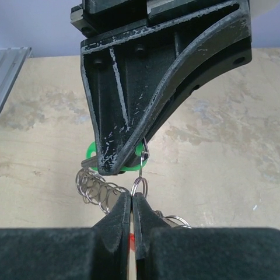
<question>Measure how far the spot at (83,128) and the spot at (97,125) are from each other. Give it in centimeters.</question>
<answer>26.7 cm</answer>
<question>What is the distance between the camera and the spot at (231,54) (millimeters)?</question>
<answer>152 mm</answer>
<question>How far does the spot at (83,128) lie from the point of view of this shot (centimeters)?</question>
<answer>42.3 cm</answer>
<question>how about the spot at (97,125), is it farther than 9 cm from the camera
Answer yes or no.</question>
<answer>yes</answer>
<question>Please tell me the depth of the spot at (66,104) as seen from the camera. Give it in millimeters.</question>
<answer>468 mm</answer>
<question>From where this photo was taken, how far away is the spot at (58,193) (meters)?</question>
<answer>0.334 m</answer>
